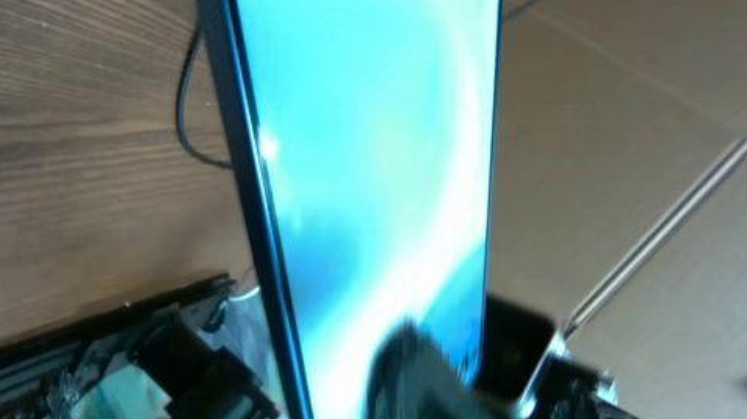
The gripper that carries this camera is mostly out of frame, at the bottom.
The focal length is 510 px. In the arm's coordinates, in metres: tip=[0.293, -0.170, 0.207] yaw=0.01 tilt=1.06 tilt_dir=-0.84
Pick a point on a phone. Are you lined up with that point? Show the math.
Phone: pixel (351, 33)
Spot straight below the gripper: (283, 383)
Gap right in the picture ≈ 0.048 m
Gap up in the picture ≈ 0.036 m
Picture right, in the arm's axes = (cos(yaw), sin(yaw)) = (cos(0.01), sin(0.01)) = (1.000, 0.010)
Picture up, in the arm's axes = (-sin(yaw), cos(yaw)) = (-0.010, 1.000)
Move = gap right × picture right + gap up × picture up = 0.048 × (1.000, 0.010) + 0.036 × (-0.010, 1.000) = (0.048, 0.036) m
Target = tip + move = (0.293, -0.170) + (0.048, 0.036) = (0.341, -0.134) m
Distance to move = √(0.048² + 0.036²) = 0.060 m
Lined up (within 0.02 m)? 0.060 ≥ 0.02, so no
